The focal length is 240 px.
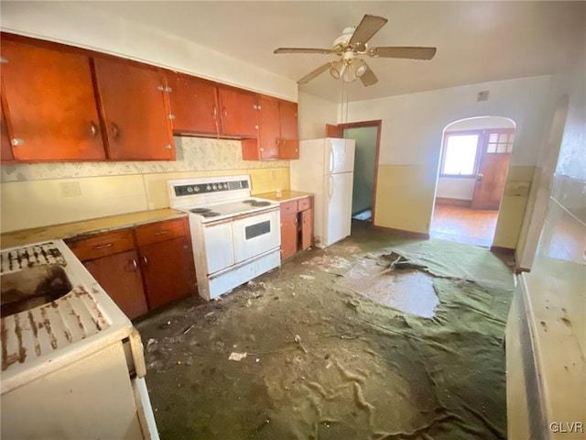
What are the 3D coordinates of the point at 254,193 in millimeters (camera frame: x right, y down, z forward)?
(-562, -377, 3514)

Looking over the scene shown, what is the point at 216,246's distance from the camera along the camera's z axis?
7.91ft

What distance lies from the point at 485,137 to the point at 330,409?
700cm

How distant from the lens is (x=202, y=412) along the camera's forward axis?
1.43m

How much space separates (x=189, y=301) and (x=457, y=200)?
7057 mm

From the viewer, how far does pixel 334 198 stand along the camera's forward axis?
3783 mm

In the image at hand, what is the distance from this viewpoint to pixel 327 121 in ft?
15.4

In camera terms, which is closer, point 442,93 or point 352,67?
point 352,67

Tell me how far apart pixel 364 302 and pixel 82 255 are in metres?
2.42

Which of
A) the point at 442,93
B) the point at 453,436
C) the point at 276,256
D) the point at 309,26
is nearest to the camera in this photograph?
the point at 453,436

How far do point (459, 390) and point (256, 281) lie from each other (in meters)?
2.01

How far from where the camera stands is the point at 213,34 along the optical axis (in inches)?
85.7

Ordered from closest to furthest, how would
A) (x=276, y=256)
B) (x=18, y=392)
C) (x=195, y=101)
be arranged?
(x=18, y=392), (x=195, y=101), (x=276, y=256)

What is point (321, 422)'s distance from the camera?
53.7 inches

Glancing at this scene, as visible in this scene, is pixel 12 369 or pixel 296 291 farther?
pixel 296 291

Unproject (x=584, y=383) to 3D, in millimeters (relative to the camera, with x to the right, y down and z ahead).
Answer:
(962, 539, 802)

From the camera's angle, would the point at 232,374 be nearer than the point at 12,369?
No

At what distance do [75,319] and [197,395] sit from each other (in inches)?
44.3

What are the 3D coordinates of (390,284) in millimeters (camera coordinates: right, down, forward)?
(1101, 729, 2748)

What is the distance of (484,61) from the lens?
272 centimetres

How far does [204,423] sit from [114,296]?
128cm

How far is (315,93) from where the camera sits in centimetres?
409

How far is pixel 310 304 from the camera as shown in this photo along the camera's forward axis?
242 cm
